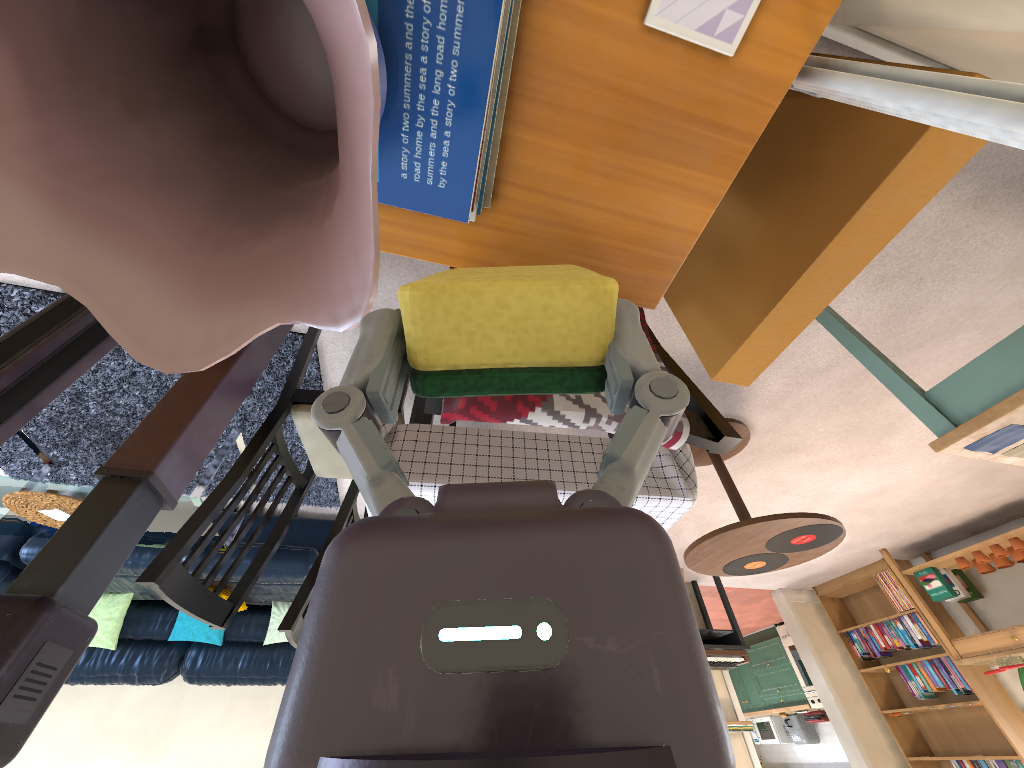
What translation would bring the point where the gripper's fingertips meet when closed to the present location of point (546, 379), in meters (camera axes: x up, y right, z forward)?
(-0.015, 0.013, -0.014)

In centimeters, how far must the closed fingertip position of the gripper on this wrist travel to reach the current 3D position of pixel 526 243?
43.4

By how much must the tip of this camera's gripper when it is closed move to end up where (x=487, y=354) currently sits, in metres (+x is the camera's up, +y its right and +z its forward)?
(-0.009, -0.003, -0.016)

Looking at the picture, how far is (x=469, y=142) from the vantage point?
36.9 centimetres

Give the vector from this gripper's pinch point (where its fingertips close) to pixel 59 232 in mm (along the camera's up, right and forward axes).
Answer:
(66, -242, 84)

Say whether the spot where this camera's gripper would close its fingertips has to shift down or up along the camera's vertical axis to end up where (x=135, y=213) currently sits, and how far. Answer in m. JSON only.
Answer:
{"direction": "up", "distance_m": 0.085}

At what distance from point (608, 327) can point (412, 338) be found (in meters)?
0.053

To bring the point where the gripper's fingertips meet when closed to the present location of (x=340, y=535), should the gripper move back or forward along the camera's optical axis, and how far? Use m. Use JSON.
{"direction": "back", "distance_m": 0.059}

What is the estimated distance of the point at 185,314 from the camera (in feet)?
0.738

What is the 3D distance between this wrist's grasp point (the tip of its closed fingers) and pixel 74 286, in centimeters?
25.4

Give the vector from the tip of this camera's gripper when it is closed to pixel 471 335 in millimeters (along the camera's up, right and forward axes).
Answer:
(-4, -7, -18)

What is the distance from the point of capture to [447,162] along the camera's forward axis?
0.381 m

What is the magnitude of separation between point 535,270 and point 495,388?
0.193 ft

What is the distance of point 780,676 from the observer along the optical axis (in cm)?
511.2

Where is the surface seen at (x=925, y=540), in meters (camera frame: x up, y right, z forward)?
(-1.381, 3.649, 3.298)

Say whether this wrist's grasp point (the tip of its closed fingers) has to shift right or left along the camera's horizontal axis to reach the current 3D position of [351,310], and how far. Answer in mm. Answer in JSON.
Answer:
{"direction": "left", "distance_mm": 81}

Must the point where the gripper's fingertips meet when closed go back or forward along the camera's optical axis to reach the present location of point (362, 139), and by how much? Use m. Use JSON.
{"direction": "forward", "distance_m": 0.044}

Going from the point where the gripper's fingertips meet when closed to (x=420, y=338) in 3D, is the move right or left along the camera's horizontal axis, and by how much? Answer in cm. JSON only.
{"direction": "left", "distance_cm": 2.1}

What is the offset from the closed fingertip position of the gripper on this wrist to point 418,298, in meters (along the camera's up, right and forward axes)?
(0.006, -0.021, -0.021)

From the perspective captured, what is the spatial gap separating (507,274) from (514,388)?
0.041 metres
